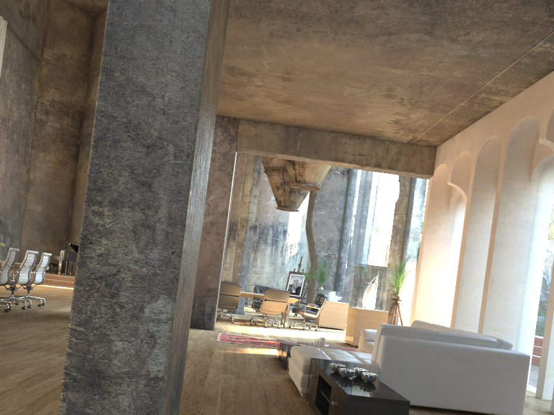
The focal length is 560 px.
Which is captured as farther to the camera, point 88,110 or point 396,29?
point 88,110

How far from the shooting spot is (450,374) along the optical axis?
15.8 feet

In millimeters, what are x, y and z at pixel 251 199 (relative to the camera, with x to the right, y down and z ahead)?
(-738, -204, 16435)

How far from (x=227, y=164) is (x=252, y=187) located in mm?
6131

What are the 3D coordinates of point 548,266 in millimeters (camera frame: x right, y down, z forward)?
(15658, 3427, 32374)

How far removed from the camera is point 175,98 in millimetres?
2565

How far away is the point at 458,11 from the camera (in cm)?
591

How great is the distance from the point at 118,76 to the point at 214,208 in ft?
25.3

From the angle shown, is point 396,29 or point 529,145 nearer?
point 396,29

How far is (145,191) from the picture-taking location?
2.50 meters

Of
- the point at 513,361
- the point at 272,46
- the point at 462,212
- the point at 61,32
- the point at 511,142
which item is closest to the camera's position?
the point at 513,361

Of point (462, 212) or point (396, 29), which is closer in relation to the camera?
point (396, 29)

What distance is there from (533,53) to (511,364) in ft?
11.8

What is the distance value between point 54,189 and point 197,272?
642 inches

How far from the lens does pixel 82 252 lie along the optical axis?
2.45 meters

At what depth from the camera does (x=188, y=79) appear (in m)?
2.58

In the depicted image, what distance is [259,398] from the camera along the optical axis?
4466 mm

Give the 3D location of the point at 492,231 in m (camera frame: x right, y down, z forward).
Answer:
(2.94, 0.33, 7.74)

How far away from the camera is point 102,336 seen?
241 cm

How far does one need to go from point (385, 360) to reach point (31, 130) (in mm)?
22092

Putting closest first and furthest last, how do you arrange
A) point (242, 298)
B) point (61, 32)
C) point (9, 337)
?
1. point (9, 337)
2. point (242, 298)
3. point (61, 32)

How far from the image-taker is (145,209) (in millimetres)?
2491

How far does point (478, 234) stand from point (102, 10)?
21.4 m
